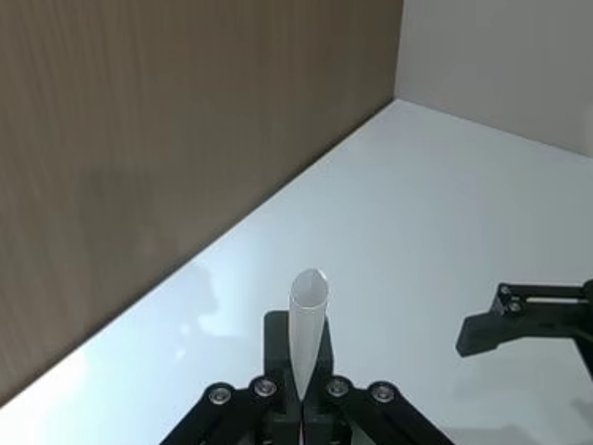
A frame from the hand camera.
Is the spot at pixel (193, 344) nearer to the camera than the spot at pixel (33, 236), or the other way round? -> Looks like the spot at pixel (33, 236).
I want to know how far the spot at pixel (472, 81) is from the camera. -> Approximately 77.5 cm.
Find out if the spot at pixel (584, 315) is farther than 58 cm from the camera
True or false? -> False.
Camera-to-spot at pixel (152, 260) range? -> Looks like 54.9 cm.
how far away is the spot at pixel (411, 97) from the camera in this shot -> The camera is 84.2 cm from the spot at pixel (411, 97).
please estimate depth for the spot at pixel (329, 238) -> It's about 62.5 cm away.
